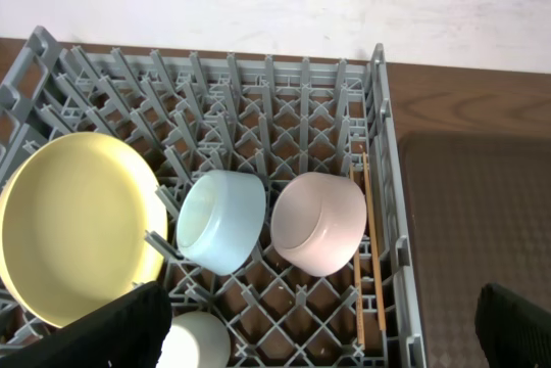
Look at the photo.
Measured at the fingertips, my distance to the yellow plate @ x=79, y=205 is 31.9 centimetres.
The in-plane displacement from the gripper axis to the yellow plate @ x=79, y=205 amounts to 23.1 centimetres left and 8.6 centimetres down.
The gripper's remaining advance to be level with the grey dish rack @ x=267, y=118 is 43.0 centimetres.
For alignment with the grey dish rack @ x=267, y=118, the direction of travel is left.
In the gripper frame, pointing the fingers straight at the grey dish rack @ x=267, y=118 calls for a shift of 7.9 centimetres left and 6.1 centimetres down.
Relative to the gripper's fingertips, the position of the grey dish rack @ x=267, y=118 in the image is higher.
